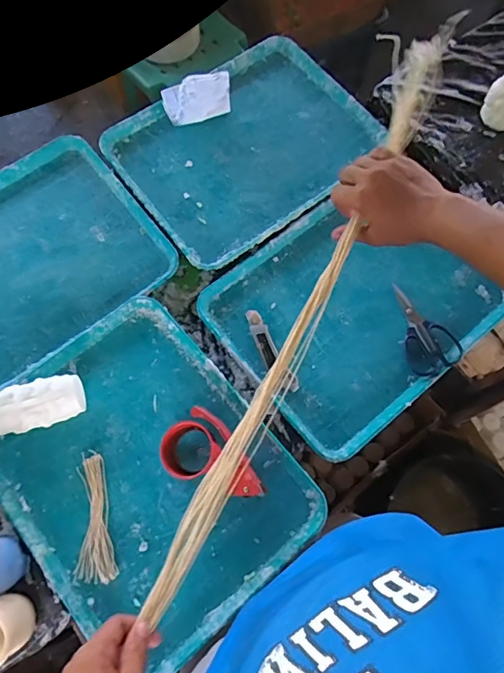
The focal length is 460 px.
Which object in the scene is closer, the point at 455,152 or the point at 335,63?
the point at 455,152

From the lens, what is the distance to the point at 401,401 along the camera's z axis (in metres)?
0.70

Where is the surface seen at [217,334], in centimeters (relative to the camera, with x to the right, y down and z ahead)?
(-5.5, -0.3, 72.2)

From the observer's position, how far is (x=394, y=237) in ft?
1.74

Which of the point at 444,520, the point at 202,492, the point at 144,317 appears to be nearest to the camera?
the point at 202,492

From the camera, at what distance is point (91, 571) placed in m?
0.61

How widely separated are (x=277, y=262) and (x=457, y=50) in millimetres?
543

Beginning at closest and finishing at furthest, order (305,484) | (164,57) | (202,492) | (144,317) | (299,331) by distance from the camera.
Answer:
(202,492)
(299,331)
(305,484)
(144,317)
(164,57)

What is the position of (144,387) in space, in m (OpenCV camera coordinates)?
(-0.162, 0.078, 0.695)

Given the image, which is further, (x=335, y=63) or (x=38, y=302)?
(x=335, y=63)

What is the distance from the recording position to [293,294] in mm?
758

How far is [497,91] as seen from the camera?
0.78m

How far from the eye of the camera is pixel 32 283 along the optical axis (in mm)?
737

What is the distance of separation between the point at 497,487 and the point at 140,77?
1.41 metres

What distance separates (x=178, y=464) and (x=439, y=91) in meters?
0.79

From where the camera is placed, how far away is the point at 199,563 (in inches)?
24.51

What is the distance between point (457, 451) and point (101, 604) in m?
0.85

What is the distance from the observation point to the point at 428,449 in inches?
44.31

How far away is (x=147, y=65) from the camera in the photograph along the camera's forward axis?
1322 mm

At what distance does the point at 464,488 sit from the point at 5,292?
1061mm

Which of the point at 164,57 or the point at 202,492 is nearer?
the point at 202,492

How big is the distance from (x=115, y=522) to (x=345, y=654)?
412 millimetres

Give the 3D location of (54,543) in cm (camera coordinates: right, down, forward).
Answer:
(-26.8, 28.1, 62.4)
